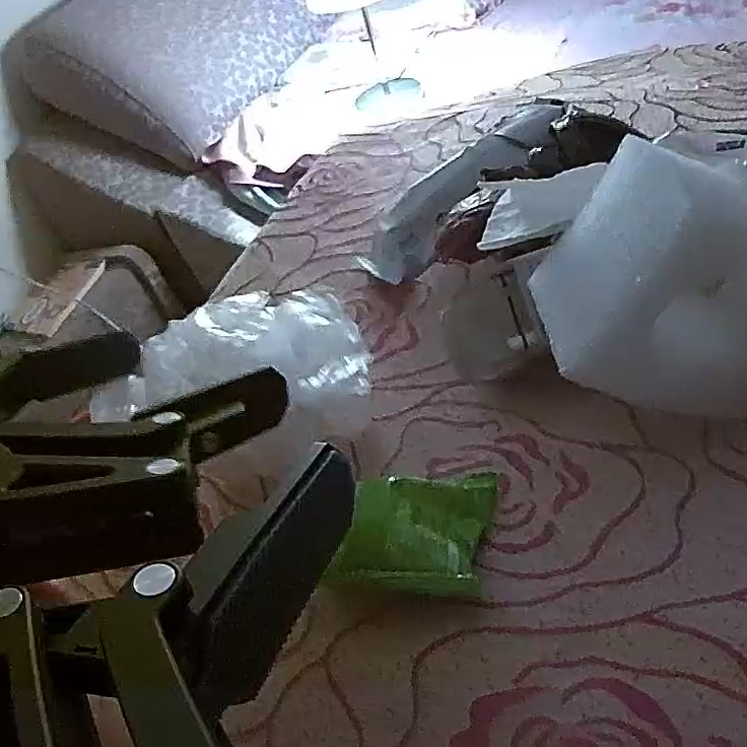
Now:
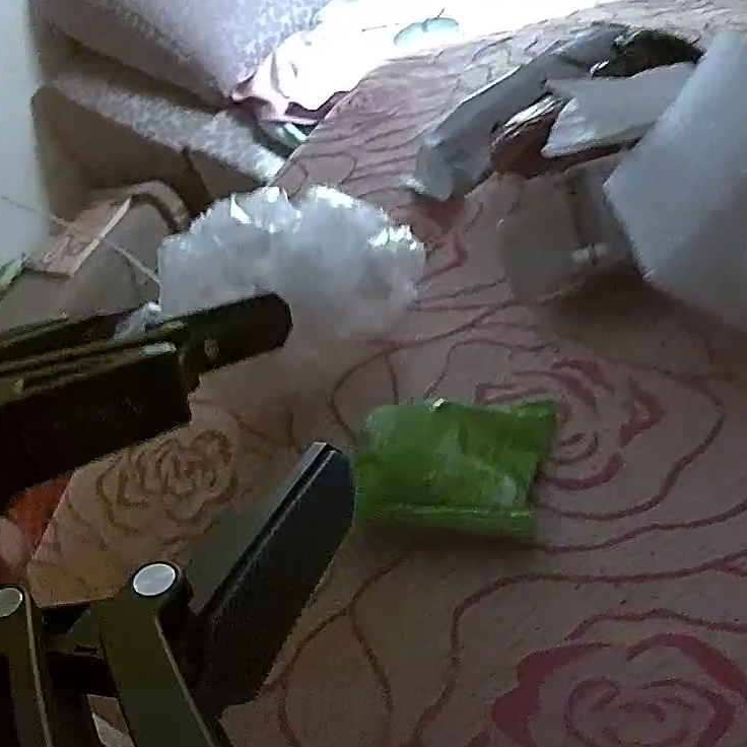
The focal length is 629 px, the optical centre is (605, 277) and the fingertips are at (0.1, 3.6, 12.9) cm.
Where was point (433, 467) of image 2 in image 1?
[388, 537]
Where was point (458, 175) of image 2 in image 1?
[409, 259]
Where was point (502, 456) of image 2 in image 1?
[450, 525]
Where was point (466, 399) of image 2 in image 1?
[418, 473]
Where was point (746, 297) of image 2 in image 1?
[659, 381]
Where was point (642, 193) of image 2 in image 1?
[559, 292]
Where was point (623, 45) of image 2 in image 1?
[558, 128]
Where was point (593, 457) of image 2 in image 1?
[530, 523]
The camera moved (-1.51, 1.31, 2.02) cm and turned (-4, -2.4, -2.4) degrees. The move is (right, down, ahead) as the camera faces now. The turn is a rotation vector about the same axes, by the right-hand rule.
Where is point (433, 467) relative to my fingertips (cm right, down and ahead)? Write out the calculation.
Match in image 1: (388, 537)
Lens distortion: too large to triangulate
Estimated depth ≈ 15.3 cm
Right of the camera ≈ -4.5 cm
Down from the camera ≈ 4.9 cm
Offset = (right, down, depth) - fingertips = (-4.5, 4.9, 15.3) - (0.1, 3.6, 12.9) = (-4.6, 1.3, 2.4) cm
If I closed now, would that point be between the fingertips? no
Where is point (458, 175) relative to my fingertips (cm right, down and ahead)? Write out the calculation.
Match in image 1: (409, 259)
Lens distortion: too large to triangulate
Estimated depth ≈ 26.7 cm
Right of the camera ≈ -6.4 cm
Down from the camera ≈ -4.5 cm
Offset = (right, down, depth) - fingertips = (-6.4, -4.5, 26.7) - (0.1, 3.6, 12.9) = (-6.5, -8.1, 13.8) cm
If I closed now, would that point be between the fingertips? no
